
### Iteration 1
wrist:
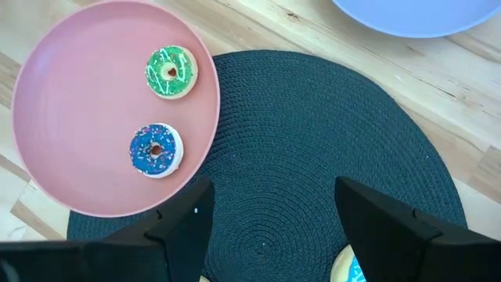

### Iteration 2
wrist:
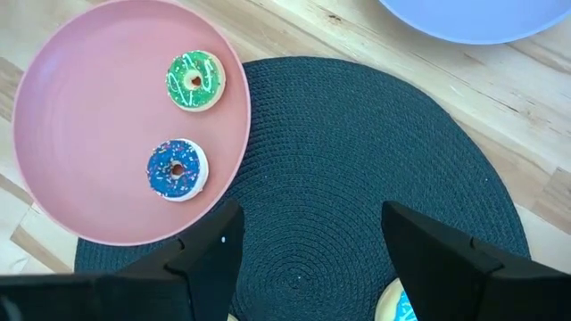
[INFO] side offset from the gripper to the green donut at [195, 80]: 8.2 centimeters to the left.
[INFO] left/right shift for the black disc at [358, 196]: 5.0 centimeters to the right.
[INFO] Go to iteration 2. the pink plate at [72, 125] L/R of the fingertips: Left.
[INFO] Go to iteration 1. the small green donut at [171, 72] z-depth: 23.1 centimeters.
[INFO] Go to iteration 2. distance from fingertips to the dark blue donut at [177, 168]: 15.9 centimeters.
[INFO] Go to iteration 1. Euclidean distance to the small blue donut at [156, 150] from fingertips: 15.7 centimeters.
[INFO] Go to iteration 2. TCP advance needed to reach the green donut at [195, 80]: 14.3 centimeters.
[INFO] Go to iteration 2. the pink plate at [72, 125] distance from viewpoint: 25.2 centimeters.
